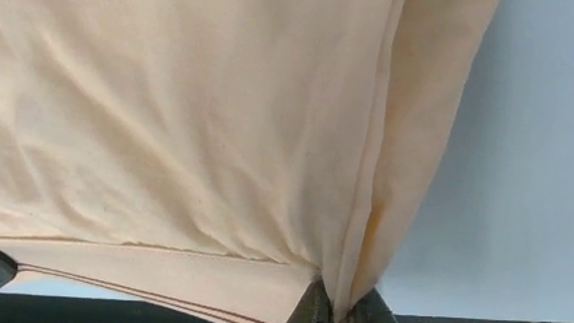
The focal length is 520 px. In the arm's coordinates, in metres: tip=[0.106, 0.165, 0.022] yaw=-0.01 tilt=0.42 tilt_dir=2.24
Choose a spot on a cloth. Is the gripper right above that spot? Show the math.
Cloth: at (187, 110)
Spot straight below the gripper: (344, 293)
Error right in the picture ≈ -0.040 m
Error up in the picture ≈ 0.052 m
Picture right, in the arm's axes = (cos(yaw), sin(yaw)) = (cos(-0.01), sin(-0.01)) = (1.000, -0.010)
Picture up, in the arm's axes = (-sin(yaw), cos(yaw)) = (0.010, 1.000)
Move = error right × picture right + error up × picture up = -0.040 × (1.000, -0.010) + 0.052 × (0.010, 1.000) = (-0.039, 0.052) m
New position = tip + move = (0.106, 0.165) + (-0.039, 0.052) = (0.067, 0.217) m
Distance to move = √((-0.039)² + 0.052²) = 0.065 m
Lined up (within 0.02 m)? 0.065 ≥ 0.02, so no
